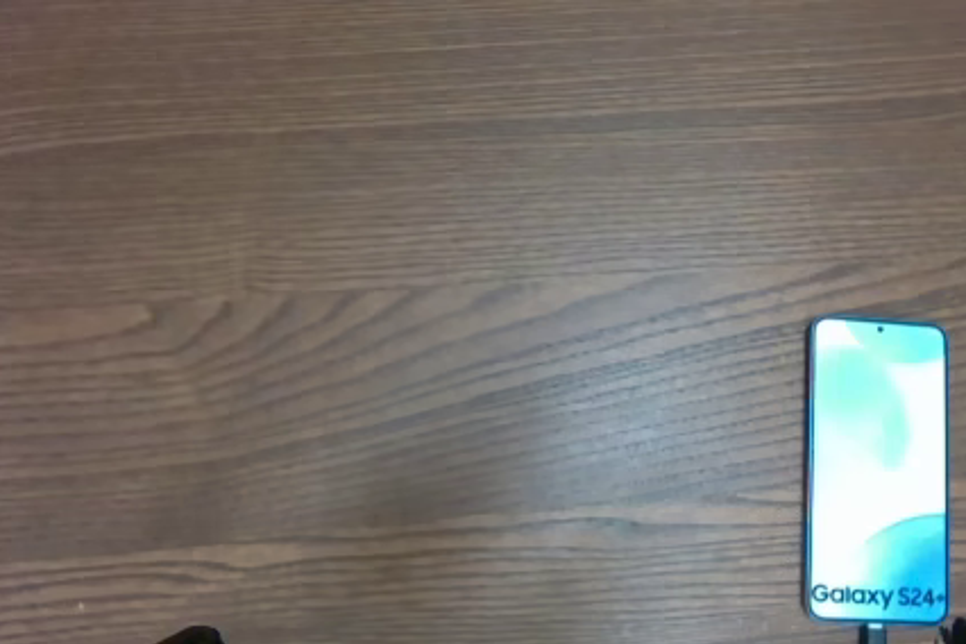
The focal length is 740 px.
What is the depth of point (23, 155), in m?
0.374
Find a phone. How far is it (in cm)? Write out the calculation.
Pixel: (876, 558)
Opposite edges: (877, 320), (877, 622)
Size in the image = 622 - 320 = 302 px
True size ≈ 15.7 cm
Distance = focal length · true size / size in the image = 740 · 15.7 / 302 = 38.5 cm
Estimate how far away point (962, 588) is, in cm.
38.8
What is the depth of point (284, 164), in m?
0.385
